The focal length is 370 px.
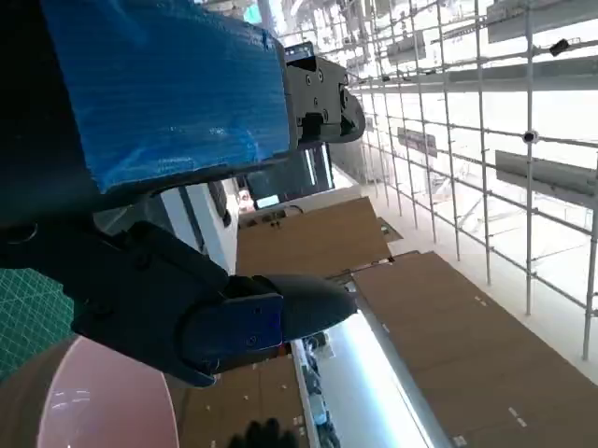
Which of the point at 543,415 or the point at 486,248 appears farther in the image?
the point at 486,248

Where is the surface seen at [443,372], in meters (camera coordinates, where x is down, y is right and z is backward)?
(0.914, 0.907, -2.269)

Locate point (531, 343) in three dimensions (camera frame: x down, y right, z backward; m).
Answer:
(0.753, 1.504, -2.339)

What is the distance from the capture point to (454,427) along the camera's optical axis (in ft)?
6.427

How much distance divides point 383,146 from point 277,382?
3.570 m

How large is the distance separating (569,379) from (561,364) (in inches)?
4.22

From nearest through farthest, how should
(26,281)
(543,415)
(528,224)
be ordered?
(26,281), (543,415), (528,224)

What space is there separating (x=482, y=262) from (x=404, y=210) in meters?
1.433

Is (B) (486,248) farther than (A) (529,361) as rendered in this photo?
Yes

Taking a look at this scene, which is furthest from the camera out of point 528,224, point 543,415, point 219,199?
point 528,224

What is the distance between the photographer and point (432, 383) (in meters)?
2.221

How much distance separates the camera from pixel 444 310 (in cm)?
274.4

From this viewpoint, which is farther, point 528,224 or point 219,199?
point 528,224

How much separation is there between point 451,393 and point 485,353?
39.5cm

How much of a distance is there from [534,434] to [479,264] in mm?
1892

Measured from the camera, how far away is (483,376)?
218.9cm

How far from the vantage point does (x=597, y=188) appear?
2378mm

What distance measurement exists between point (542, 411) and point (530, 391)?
0.121m

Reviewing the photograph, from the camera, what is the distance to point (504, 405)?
6.594 ft

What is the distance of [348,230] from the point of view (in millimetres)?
3536

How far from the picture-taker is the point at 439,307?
2773 millimetres

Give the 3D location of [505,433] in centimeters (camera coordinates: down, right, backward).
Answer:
(107.5, 107.4, -187.9)

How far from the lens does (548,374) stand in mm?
2129
